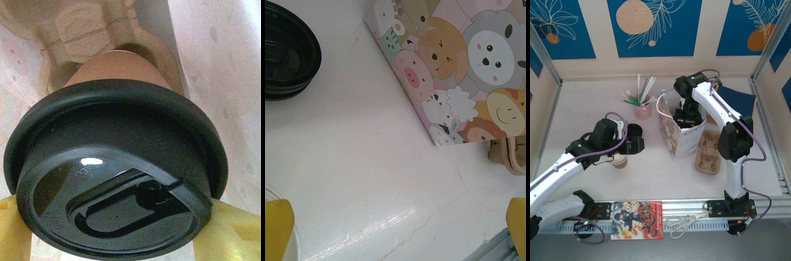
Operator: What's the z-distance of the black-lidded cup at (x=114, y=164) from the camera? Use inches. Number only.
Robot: 2.8
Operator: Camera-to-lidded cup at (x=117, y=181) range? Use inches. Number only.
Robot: 2.9
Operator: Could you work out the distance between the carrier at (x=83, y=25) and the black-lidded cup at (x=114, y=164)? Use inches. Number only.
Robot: 5.5
